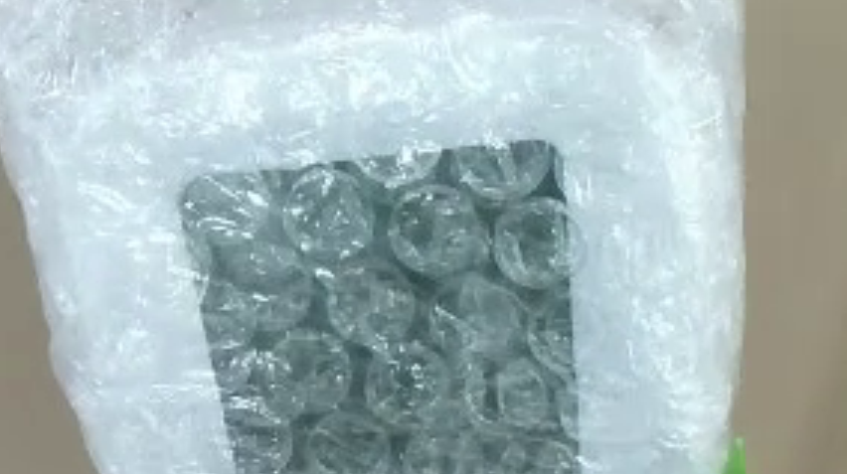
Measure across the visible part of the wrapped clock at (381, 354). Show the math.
Real size ≈ 7.3 cm
Endpoints: (55, 354), (735, 354)
Size in the image = 735 − 55 = 680 px
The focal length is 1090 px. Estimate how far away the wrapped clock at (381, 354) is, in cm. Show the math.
Distance from the camera = focal length × real size ÷ size in the image = 1090 × 7.3 ÷ 680 = 11.7 cm
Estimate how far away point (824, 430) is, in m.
0.178
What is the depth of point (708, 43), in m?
0.103
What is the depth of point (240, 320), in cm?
10.7
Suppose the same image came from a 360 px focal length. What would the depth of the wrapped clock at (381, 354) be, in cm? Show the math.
Distance from the camera = focal length × real size ÷ size in the image = 360 × 7.3 ÷ 680 = 3.9 cm
